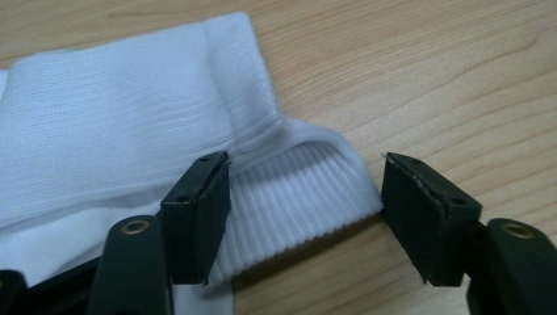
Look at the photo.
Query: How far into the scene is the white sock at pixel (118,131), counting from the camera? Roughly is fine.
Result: 10 cm
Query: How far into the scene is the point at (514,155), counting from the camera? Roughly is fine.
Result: 11 cm
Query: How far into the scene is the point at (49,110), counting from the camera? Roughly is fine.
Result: 10 cm
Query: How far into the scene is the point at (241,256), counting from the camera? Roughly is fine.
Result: 9 cm
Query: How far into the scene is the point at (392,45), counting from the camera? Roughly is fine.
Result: 14 cm
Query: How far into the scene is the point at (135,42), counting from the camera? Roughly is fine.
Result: 12 cm
